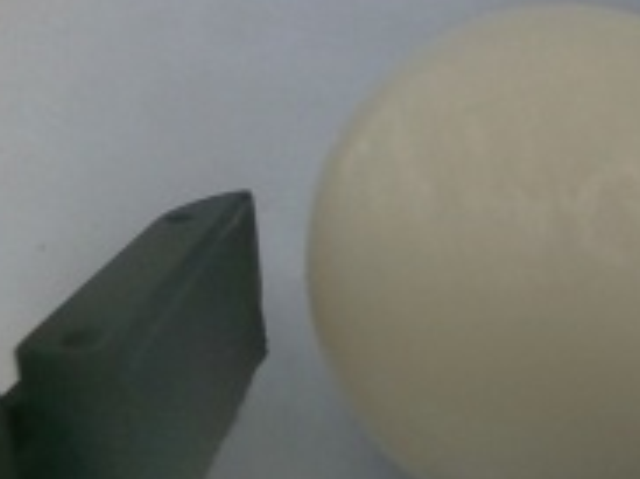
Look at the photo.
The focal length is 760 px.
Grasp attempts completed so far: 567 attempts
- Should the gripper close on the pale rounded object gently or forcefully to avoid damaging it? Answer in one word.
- Gently
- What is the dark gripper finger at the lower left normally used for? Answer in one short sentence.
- It is used for grasping and holding objects.
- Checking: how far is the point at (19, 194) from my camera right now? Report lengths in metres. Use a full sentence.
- From where the picture was taken, the point at (19, 194) is about 0.149 m away.
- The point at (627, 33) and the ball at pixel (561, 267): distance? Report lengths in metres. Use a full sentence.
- The distance separating the point at (627, 33) and the ball at pixel (561, 267) is roughly 0.033 m.
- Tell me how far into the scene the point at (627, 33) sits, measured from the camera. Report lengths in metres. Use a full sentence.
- Along the camera's viewing axis, the point at (627, 33) is 0.092 m out.
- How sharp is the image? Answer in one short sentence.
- The image is soft and somewhat blurry.
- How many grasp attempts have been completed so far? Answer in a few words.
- 567 attempts
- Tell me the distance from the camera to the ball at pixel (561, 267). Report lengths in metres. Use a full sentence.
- The camera is separated from the ball at pixel (561, 267) by 0.086 m.
